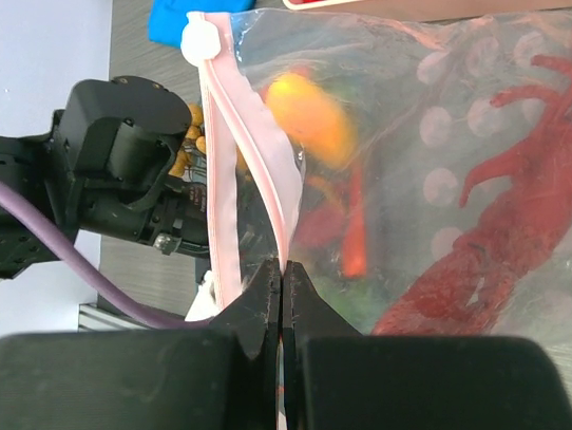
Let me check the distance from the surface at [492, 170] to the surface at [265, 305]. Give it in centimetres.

Roughly 28.9 centimetres in a straight line.

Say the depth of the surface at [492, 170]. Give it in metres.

Looks like 0.324 metres.

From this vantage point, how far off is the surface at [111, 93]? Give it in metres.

0.239 metres.

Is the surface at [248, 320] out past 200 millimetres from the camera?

nope

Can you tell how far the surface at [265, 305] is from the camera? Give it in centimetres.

Around 9.7 centimetres.

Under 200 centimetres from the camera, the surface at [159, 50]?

yep

